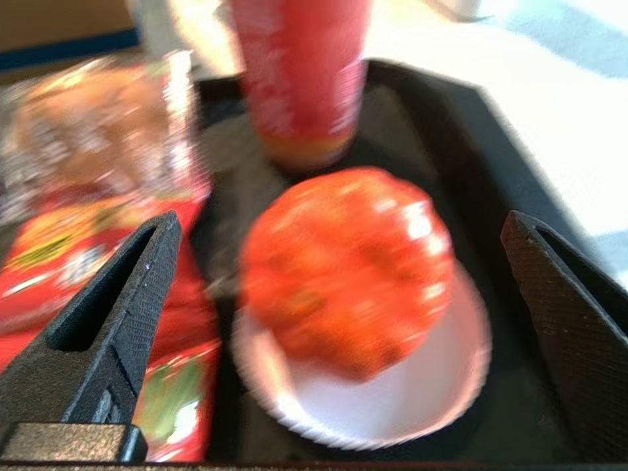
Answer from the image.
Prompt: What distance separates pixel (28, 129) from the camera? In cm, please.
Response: 20

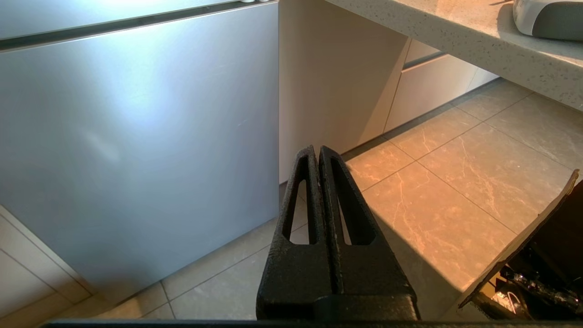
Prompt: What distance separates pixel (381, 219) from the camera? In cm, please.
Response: 112

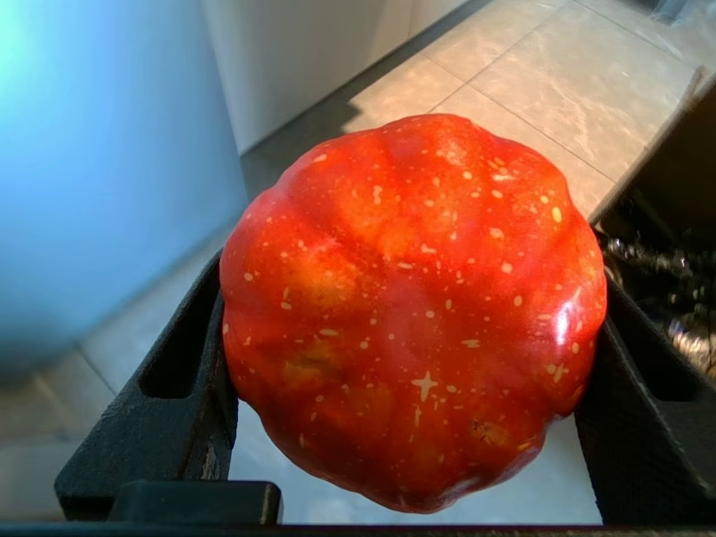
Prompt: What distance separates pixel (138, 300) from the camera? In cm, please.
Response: 100

